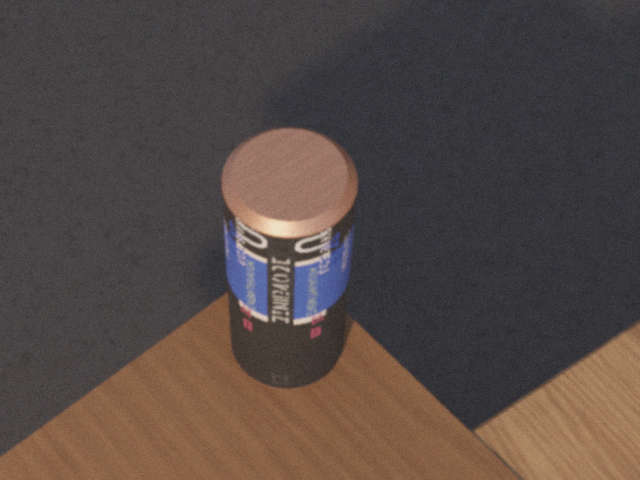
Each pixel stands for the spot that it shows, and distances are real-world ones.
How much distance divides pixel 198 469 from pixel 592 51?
1250 millimetres

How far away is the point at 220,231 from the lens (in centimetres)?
151.1

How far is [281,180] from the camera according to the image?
489 mm

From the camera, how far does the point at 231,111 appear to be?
1614 millimetres

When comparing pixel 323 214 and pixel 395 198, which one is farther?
pixel 395 198

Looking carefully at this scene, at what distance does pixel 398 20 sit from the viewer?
171.0 cm

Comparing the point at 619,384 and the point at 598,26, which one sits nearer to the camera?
the point at 619,384

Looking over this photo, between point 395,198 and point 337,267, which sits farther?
point 395,198

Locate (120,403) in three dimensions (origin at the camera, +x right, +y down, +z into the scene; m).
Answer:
(-0.091, 0.075, 0.582)

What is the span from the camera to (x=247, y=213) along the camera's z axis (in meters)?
0.48

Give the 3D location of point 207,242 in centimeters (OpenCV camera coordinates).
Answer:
(-13.3, 0.3, 150.1)

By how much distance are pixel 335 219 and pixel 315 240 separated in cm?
1.1

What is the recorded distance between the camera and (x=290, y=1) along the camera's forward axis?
5.656ft

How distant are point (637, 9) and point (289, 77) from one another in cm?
49.3

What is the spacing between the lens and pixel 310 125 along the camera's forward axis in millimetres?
1605

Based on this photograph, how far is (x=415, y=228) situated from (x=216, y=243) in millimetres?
239

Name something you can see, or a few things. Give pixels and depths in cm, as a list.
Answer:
- can (288, 254): 48.9 cm

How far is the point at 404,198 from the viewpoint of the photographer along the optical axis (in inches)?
60.85
